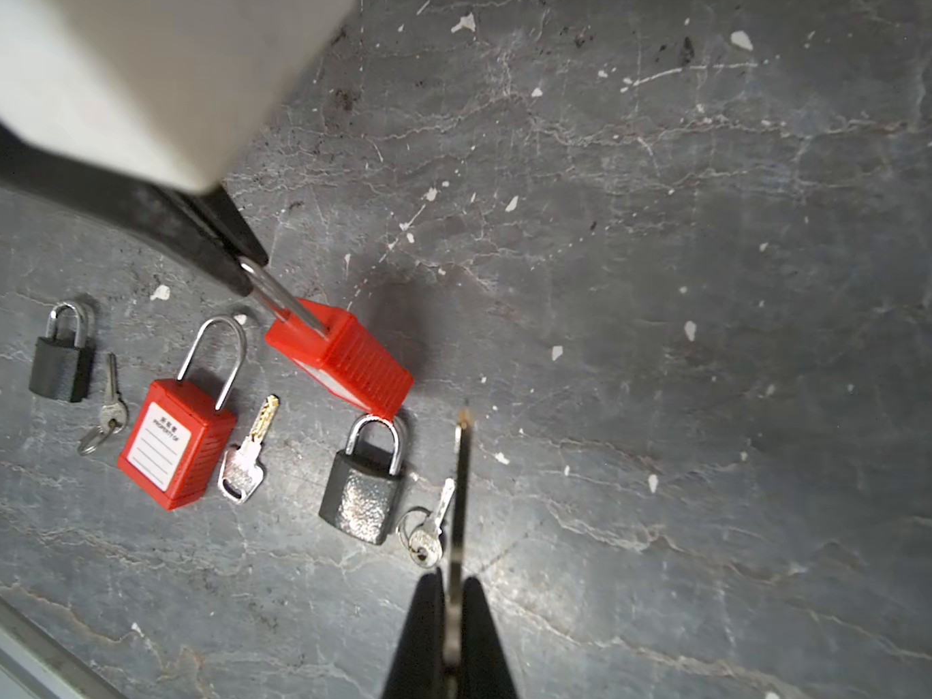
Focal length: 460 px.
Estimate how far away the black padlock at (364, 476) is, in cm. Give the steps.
Physical size ~ 3.2 cm
Edges: (332, 467), (400, 487)
Apparent size = sqrt((400 - 332)**2 + (487 - 467)**2) = 71 px
Depth = focal length * physical size / apparent size = 460 * 3.2 / 71 = 20.7 cm
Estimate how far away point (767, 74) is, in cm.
17.4
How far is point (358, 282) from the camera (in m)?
0.215
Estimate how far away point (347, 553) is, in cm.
21.1
